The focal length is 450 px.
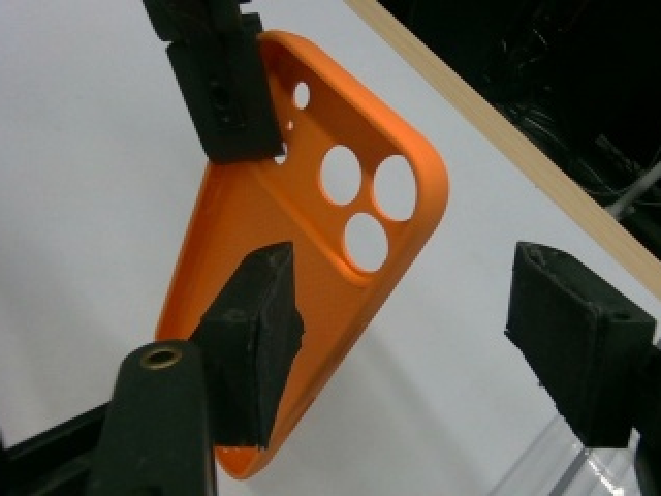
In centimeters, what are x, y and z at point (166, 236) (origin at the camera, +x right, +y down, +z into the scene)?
(-9.8, -0.7, 27.9)

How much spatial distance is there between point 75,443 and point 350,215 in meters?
0.086

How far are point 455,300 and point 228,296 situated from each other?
0.840 ft

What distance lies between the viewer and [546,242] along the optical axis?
37.3 centimetres

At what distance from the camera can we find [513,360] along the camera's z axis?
29.0 centimetres

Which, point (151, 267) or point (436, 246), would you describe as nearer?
point (151, 267)

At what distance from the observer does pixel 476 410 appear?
0.261 m

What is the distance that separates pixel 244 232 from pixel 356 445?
13.7 centimetres

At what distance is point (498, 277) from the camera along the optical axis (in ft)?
1.095

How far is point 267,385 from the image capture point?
75mm

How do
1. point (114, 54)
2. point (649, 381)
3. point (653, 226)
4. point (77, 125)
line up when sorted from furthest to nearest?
point (653, 226) > point (114, 54) > point (77, 125) > point (649, 381)

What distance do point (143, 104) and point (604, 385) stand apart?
354 millimetres

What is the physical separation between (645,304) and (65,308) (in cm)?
41.9

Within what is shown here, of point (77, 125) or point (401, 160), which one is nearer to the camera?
point (77, 125)

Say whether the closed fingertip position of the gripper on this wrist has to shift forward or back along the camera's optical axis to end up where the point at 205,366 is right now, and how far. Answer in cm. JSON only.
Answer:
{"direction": "back", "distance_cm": 4.2}

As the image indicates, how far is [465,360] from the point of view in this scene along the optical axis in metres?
0.281

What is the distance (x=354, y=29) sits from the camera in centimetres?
51.0

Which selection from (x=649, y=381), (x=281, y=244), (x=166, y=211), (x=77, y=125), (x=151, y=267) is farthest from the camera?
(x=77, y=125)

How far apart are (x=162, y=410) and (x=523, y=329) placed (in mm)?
70

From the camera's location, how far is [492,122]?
0.514 metres

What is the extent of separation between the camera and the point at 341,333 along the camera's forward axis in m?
0.129

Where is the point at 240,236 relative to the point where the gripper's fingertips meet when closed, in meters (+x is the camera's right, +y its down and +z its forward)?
(-0.049, -0.010, 0.049)

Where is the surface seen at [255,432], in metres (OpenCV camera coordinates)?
(-0.012, 0.029, 0.071)

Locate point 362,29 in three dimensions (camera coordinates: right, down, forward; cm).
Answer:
(3.8, -25.3, 51.6)

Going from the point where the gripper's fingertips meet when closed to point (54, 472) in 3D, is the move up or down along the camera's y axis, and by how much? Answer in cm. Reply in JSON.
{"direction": "down", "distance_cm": 2.3}

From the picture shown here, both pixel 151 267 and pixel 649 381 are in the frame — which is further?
pixel 151 267

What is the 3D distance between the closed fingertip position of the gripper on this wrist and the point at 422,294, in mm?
200
